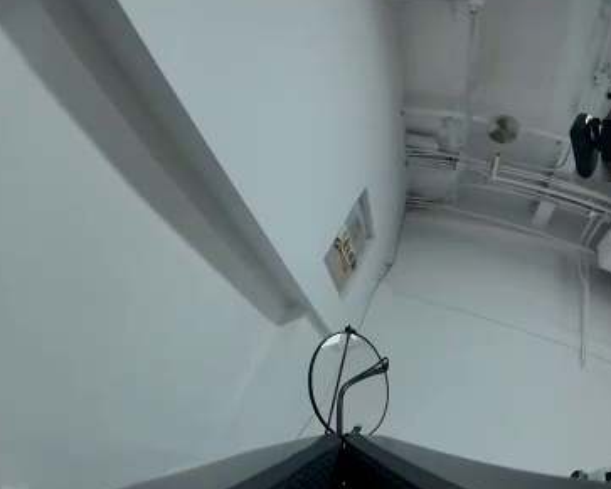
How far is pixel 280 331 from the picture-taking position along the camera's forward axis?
1.26 m

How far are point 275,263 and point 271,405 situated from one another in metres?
0.76

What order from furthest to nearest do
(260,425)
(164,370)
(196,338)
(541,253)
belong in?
(541,253) → (260,425) → (196,338) → (164,370)

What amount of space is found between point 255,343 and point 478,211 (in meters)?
2.25

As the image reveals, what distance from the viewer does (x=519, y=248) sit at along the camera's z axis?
1873 mm

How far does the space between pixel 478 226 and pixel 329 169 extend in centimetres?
182.6

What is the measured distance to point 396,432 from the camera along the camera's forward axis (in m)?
1.35

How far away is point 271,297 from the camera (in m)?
1.19

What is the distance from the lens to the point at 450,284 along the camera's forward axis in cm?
190.2

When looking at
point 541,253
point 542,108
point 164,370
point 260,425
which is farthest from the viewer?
point 541,253

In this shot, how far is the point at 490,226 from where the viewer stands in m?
2.07

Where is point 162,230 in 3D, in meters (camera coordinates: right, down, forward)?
(-0.407, -0.054, 0.708)

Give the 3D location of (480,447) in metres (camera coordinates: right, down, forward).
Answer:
(1.154, 1.293, 1.089)

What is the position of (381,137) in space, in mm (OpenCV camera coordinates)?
(454, -685, 1561)

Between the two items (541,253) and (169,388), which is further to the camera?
(541,253)

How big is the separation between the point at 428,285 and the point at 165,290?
1.91 meters

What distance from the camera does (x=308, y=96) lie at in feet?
3.02

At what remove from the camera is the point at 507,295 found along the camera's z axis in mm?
1673

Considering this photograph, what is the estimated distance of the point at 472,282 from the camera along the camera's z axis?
184.6 cm

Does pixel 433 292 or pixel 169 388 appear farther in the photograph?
pixel 433 292

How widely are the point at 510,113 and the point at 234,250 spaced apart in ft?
6.58

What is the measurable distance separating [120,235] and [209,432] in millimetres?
908
